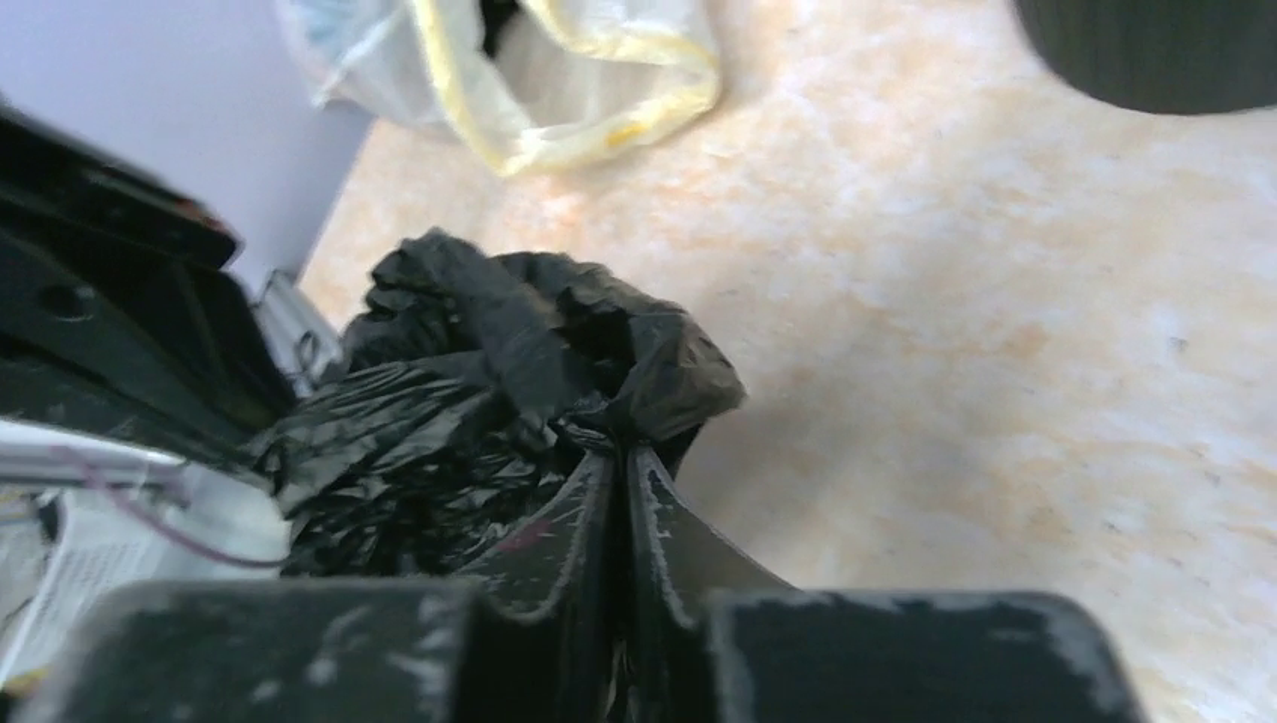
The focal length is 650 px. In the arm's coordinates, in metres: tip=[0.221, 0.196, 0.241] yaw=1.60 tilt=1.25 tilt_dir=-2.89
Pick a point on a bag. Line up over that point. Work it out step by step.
Bag: pixel (600, 76)
Where the gripper would land: (883, 521)
Gap right in the picture: about -0.148 m
Gap up in the picture: about 0.314 m
Picture right, in the arm's axes = (cos(yaw), sin(yaw)) = (cos(1.60), sin(1.60)) = (-0.029, 1.000)
Picture up, in the arm's axes = (-sin(yaw), cos(yaw)) = (-1.000, -0.029)
Move = gap right * picture right + gap up * picture up = -0.148 * (-0.029, 1.000) + 0.314 * (-1.000, -0.029) = (-0.310, -0.157) m
New position = tip + move = (0.221, 0.196) + (-0.310, -0.157) = (-0.089, 0.039) m
Distance to move = sqrt((-0.310)^2 + (-0.157)^2) = 0.347 m
Lined up before moving (within 0.02 m)? 0.347 >= 0.02, so no
